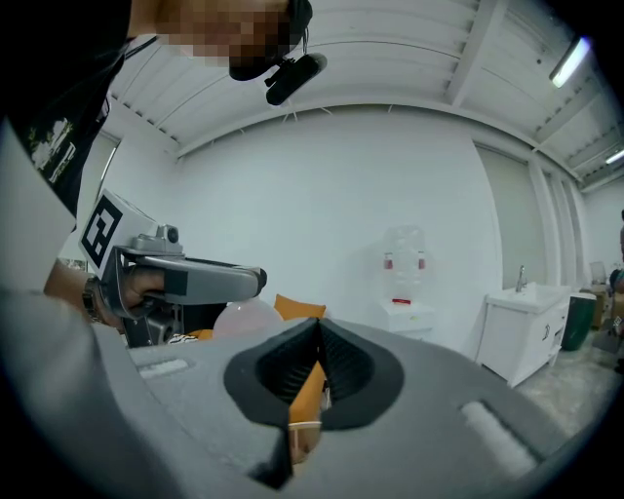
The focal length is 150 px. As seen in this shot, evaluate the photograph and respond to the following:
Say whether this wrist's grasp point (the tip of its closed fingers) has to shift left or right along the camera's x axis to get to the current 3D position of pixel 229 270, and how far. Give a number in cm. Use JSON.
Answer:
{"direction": "left", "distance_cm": 7.0}

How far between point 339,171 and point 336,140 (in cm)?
38.9

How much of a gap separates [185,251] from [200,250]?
33.3 centimetres

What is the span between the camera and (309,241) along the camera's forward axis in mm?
1238

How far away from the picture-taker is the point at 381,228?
112.7 cm

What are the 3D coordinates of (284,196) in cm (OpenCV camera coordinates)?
(-29.3, -45.6, 134.8)

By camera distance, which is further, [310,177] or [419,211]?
[310,177]

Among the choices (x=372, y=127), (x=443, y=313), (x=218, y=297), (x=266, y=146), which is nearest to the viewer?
(x=218, y=297)

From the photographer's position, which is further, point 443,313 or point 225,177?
point 225,177

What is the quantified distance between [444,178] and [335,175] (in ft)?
3.436

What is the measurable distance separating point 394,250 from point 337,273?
1.563 ft

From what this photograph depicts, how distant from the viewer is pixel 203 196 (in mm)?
1619

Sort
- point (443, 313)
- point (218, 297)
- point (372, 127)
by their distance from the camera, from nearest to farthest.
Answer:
point (218, 297)
point (443, 313)
point (372, 127)

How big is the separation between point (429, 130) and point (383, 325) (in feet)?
6.520

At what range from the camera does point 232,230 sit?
1.427 metres

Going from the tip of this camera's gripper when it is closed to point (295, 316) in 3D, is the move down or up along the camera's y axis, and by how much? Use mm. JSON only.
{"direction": "down", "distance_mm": 497}

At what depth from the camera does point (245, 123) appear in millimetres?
1449

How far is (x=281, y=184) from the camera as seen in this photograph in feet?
4.503

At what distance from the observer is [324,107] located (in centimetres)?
131.8

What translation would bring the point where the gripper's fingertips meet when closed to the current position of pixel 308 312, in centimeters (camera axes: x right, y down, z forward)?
(-4.1, 46.7, 94.7)

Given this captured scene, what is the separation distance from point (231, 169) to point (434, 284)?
2.436m

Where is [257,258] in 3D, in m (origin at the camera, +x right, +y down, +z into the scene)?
(-0.534, 0.138, 1.319)

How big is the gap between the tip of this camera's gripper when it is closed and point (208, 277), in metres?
0.087

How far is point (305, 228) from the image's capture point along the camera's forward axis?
1.260 meters

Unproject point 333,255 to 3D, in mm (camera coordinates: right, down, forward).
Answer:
(155, 96, 1180)

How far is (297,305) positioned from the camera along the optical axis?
1.101m
